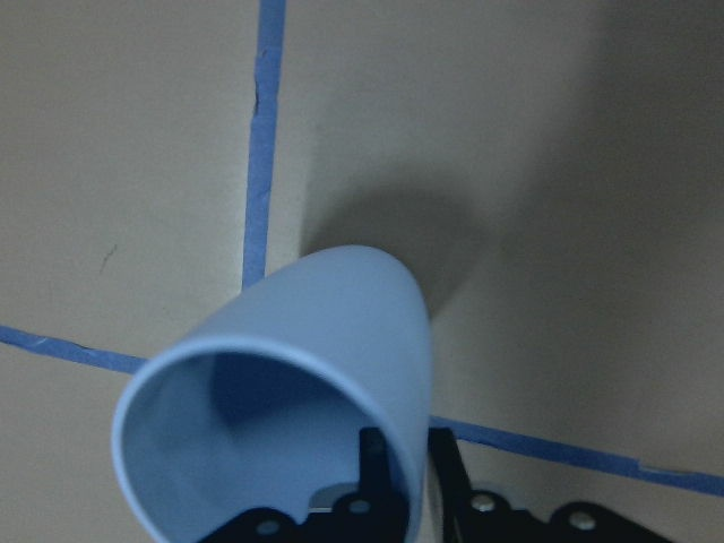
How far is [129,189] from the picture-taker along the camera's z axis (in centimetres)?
23.5

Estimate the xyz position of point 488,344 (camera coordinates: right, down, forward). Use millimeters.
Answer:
(51, 33, 234)

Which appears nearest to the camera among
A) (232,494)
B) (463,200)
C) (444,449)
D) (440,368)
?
(444,449)

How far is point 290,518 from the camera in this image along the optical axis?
0.12 m

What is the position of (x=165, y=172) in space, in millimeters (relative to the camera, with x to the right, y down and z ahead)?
(-89, -42, 229)

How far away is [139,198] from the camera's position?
235 mm

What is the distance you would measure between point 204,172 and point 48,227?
0.09 m

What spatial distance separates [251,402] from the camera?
0.657 feet

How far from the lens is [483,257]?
22.0 centimetres

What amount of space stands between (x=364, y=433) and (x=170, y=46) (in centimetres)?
16.6

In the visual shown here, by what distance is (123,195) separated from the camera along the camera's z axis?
0.775ft

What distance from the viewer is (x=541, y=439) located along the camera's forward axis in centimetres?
24.8

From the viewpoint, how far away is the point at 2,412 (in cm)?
29.8

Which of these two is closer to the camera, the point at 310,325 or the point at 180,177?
the point at 310,325

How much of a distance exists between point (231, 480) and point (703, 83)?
213 mm

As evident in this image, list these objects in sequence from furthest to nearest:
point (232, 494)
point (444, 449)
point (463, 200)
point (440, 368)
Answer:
point (440, 368) > point (463, 200) > point (232, 494) > point (444, 449)

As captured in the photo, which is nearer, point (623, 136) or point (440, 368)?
point (623, 136)

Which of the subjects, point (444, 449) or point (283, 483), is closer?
point (444, 449)

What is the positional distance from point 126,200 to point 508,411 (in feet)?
0.65

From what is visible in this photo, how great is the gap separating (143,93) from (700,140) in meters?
0.22

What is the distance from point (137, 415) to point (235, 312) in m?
0.04

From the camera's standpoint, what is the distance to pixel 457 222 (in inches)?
8.51

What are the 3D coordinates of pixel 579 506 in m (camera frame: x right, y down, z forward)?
(0.046, 0.052, 0.116)
